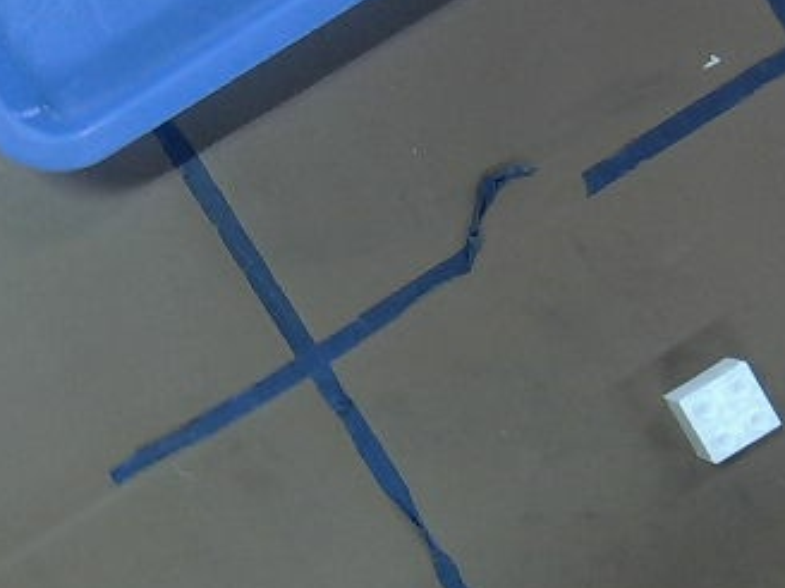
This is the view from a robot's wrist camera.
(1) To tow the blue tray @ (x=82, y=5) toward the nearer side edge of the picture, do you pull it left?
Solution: yes
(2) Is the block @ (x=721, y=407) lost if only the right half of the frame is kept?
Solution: no
